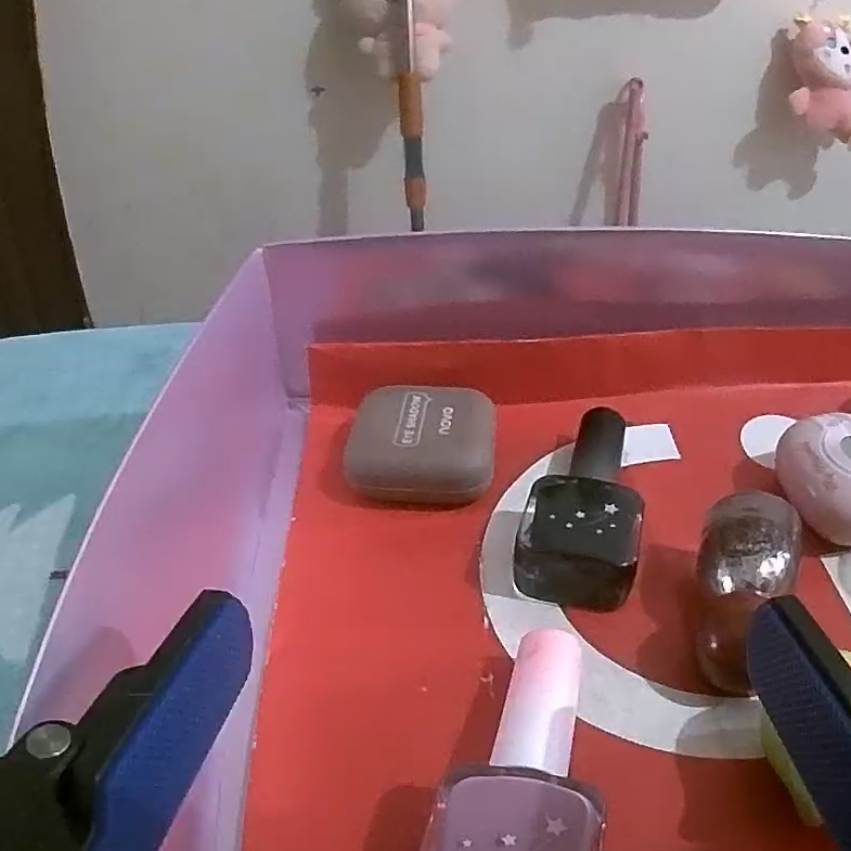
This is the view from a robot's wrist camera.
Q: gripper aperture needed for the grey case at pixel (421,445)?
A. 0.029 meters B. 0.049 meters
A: B
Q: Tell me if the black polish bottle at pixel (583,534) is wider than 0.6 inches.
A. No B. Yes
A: B
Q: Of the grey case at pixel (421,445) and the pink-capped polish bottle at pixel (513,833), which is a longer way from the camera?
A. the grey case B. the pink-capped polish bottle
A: A
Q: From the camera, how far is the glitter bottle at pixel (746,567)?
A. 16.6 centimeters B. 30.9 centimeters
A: A
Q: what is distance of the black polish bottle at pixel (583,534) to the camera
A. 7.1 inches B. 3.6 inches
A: A
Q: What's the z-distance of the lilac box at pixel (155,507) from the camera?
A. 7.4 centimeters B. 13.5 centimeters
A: B
